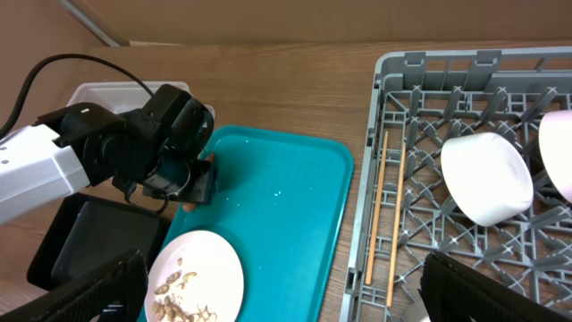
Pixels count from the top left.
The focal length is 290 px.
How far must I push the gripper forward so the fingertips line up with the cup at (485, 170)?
About 0.22m.
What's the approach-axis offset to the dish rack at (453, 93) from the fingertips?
About 0.35m.
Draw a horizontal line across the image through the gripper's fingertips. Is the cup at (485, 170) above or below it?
Above.
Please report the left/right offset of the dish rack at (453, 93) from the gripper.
Right by 0.25m.
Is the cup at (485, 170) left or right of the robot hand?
Right.
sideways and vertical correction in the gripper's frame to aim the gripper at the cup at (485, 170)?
Right by 0.23m; down by 0.08m.
